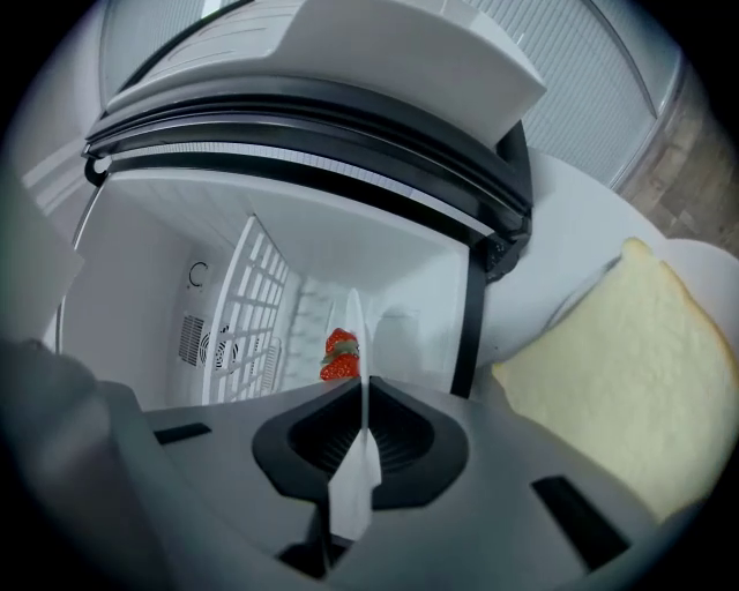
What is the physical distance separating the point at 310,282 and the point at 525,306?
0.973 ft

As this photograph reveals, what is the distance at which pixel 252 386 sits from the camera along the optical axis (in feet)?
0.657

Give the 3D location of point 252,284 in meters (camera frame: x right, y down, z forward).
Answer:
(-0.121, -0.009, 0.160)

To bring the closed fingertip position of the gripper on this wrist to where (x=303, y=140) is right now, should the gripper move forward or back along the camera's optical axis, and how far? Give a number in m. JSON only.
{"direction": "back", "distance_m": 0.032}

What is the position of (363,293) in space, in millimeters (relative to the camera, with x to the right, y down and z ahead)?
(-12, 0, 314)

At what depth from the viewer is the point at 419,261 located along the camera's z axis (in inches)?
6.06

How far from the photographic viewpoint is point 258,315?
0.191 meters

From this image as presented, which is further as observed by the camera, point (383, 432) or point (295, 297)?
point (295, 297)

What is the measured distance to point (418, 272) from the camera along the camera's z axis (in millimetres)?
167

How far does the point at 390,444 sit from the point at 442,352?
0.235ft

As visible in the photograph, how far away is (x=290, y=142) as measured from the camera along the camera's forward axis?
76mm

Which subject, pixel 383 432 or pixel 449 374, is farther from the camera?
pixel 449 374

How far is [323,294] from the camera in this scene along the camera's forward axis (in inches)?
11.84

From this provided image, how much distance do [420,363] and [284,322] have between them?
239 mm

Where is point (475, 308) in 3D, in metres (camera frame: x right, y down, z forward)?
(0.081, 0.012, 0.122)

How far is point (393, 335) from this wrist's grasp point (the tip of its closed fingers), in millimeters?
90

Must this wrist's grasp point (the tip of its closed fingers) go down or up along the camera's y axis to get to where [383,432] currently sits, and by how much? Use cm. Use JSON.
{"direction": "down", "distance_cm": 2.7}

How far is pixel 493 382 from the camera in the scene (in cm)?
11.8

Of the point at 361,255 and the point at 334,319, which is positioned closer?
the point at 361,255

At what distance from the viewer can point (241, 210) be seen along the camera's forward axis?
0.404ft

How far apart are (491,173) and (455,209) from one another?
0.112 ft

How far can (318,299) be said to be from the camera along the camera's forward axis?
29.8 cm

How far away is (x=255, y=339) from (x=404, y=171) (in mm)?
235

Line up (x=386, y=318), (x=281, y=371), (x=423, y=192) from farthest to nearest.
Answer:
(x=281, y=371) > (x=386, y=318) > (x=423, y=192)

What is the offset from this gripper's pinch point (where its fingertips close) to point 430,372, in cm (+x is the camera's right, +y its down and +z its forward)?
(5.4, 0.8, 1.7)

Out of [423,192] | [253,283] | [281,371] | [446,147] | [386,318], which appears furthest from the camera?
[281,371]

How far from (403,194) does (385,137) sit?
4.1 cm
